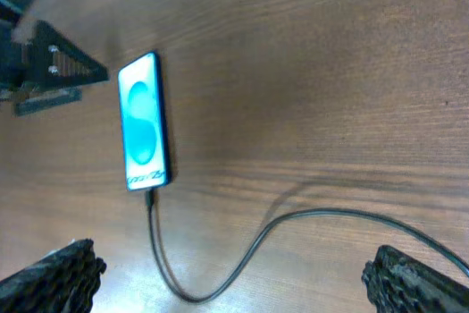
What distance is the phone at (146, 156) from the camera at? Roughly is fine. The phone at (146, 156) sits 341 millimeters from the camera.
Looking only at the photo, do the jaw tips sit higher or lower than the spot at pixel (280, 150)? The jaw tips are lower in the photo.
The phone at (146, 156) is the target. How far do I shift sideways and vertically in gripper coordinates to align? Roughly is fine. The in-plane displacement from the gripper axis to the phone at (146, 156) amounts to 107 millimeters to the left and 76 millimeters down.
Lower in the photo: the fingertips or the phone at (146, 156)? The fingertips are lower in the photo.
